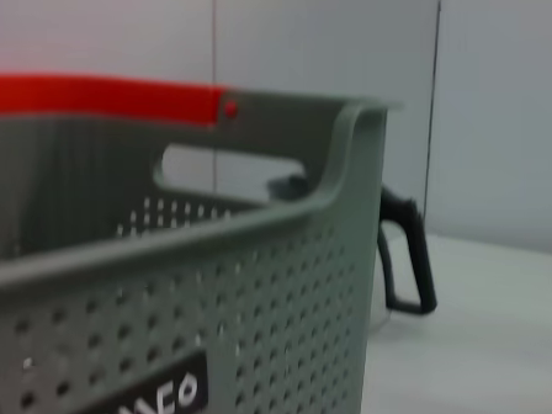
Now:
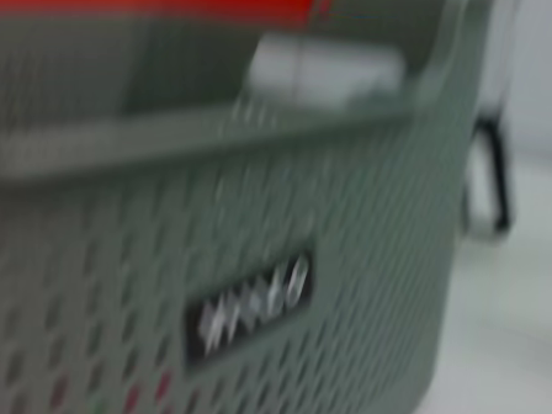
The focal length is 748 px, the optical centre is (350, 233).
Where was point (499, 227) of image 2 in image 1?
[419, 309]
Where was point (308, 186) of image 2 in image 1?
[197, 296]
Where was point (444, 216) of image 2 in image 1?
[349, 311]
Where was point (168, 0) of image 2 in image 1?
[74, 100]
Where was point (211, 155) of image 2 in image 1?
[85, 276]
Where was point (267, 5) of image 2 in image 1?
[175, 104]
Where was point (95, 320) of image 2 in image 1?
out of view
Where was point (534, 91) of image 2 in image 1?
[452, 171]
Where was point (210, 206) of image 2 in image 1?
[86, 327]
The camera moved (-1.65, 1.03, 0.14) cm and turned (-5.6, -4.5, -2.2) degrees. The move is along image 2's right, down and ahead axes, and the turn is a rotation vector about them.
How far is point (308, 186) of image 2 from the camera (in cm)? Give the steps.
Same point in image 1: (197, 296)
Lens distortion: small
Without the rotation = (197, 296) rotated by (5.6, 4.5, 2.2) degrees = (257, 218)
Parallax in x = 257 - 308 = -51 px
Pixels from centre = 257 - 350 = -93 px
Depth = (focal length · move right - pixels from centre · move ahead) / parallax = (748 · (-1.65) - (-93) · 0.14) / (-51) = (-1234.2 - (-13.02)) / (-51) = -1221.18 / (-51) = 23.9 cm
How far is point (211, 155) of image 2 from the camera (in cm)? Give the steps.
Same point in image 1: (85, 276)
Lens distortion: small
Without the rotation = (85, 276) rotated by (5.6, 4.5, 2.2) degrees = (150, 194)
Parallax in x = 150 - 211 = -61 px
Pixels from centre = 150 - 350 = -200 px
Depth = (focal length · move right - pixels from centre · move ahead) / parallax = (748 · (-1.65) - (-200) · 0.14) / (-61) = (-1234.2 - (-28)) / (-61) = -1206.2 / (-61) = 19.8 cm
